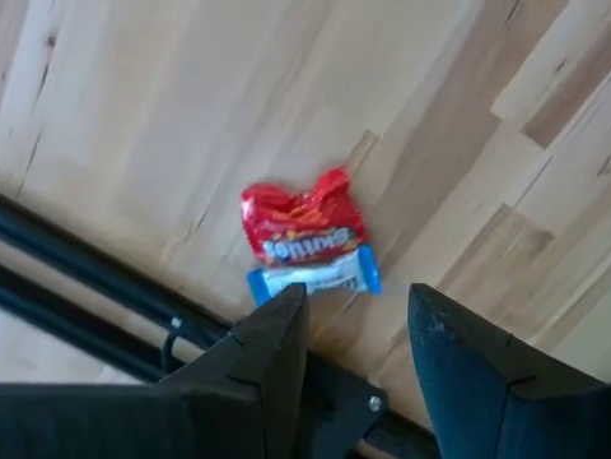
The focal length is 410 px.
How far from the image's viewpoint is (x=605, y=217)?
0.26m

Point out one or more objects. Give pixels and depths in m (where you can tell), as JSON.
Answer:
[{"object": "small red packet", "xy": [299, 235], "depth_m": 0.261}, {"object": "blue-and-white sweet", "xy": [312, 279]}]

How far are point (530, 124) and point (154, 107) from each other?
23.4 centimetres

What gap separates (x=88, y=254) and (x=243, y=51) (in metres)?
0.18

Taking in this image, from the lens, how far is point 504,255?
0.27 metres

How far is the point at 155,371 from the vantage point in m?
0.32

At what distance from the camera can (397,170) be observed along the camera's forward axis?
0.26 m

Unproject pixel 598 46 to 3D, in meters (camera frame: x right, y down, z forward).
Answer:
(0.167, -0.104, 0.225)

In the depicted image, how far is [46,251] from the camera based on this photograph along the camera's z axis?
29.3 cm

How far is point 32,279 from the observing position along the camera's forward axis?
1.057ft

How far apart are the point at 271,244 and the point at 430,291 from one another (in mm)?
180

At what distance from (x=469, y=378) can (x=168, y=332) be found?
0.29m

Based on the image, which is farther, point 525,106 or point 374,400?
point 374,400

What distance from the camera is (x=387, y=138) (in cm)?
25.7

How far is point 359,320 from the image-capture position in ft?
0.99

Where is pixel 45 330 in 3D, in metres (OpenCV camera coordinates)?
(-0.196, 0.076, 0.317)

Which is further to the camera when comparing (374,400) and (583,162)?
(374,400)

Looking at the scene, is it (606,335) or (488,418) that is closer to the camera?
(488,418)
